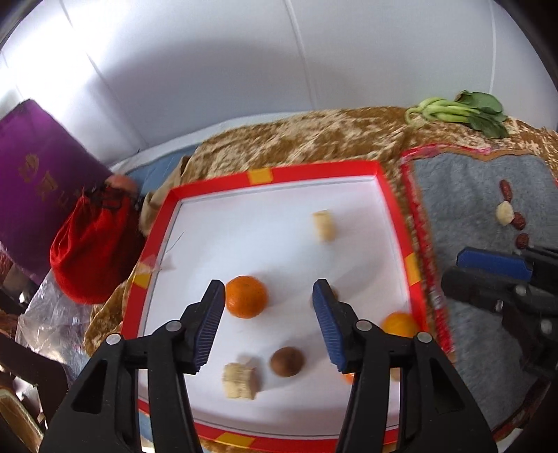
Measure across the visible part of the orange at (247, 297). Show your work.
Physical size ≈ 3.4 cm
Edge pixels: (247, 275), (247, 319)
Size in the image = 319 - 275 = 44 px
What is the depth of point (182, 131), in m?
0.396
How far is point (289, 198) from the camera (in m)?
0.231
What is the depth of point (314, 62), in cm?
25.8
